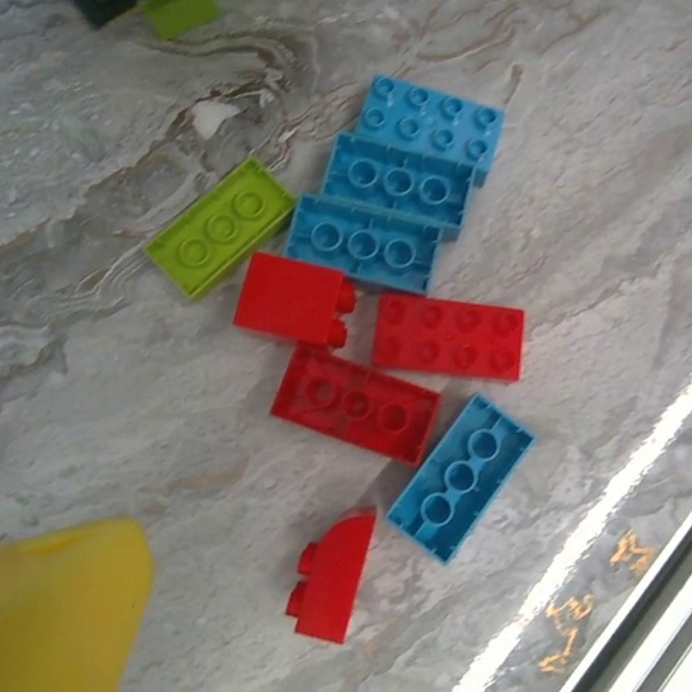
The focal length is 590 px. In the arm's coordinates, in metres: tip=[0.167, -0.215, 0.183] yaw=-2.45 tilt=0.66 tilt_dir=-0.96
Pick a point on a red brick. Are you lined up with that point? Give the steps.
Red brick: pixel (332, 573)
Spot straight below the gripper: (419, 493)
Gap right in the picture ~ -0.033 m
Gap up in the picture ~ -0.029 m
Picture right, in the arm's axes = (cos(yaw), sin(yaw)) = (cos(-2.45), sin(-2.45)) = (-0.770, -0.638)
Picture up, in the arm's axes = (-sin(yaw), cos(yaw)) = (0.638, -0.770)
Move = gap right * picture right + gap up * picture up = -0.033 * (-0.770, -0.638) + (-0.029) * (0.638, -0.770) = (0.007, 0.043) m
New position = tip + move = (0.167, -0.215) + (0.007, 0.043) = (0.174, -0.172) m
Distance to move = sqrt(0.007**2 + 0.043**2) = 0.044 m
Lined up (within 0.02 m)? 0.044 >= 0.02, so no
